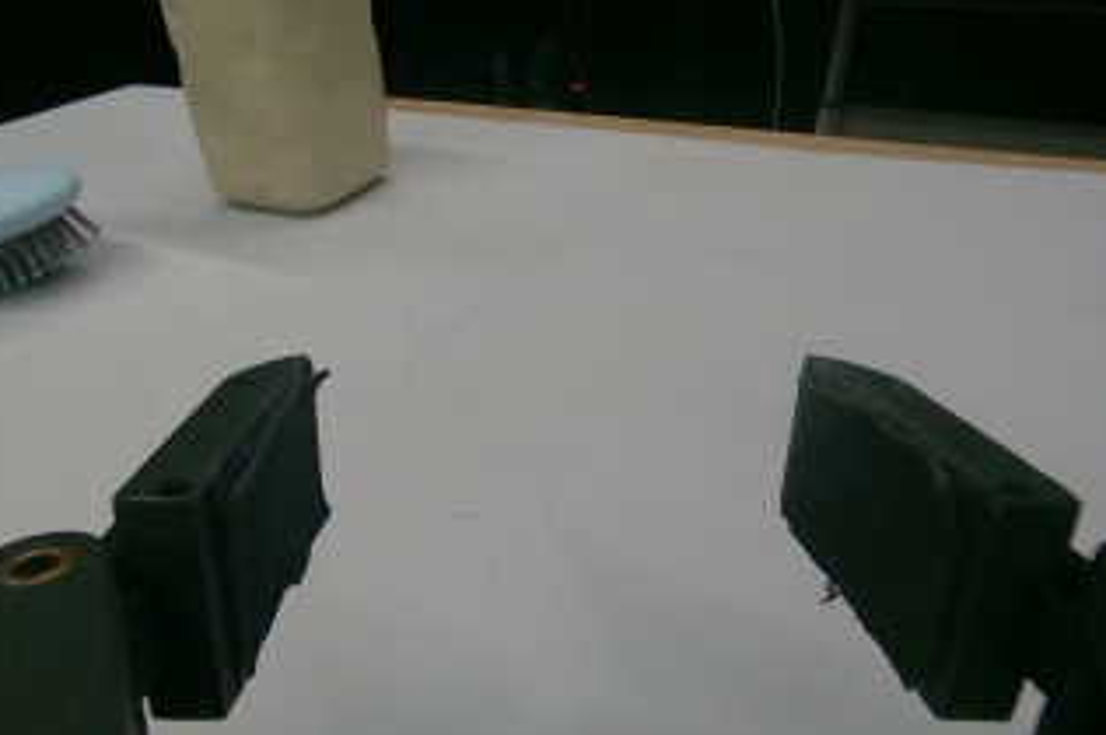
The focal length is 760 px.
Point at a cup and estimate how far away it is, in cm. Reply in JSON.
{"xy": [267, 26], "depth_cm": 33.4}
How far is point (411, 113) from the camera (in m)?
0.556
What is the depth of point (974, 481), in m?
0.069
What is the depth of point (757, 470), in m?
0.209
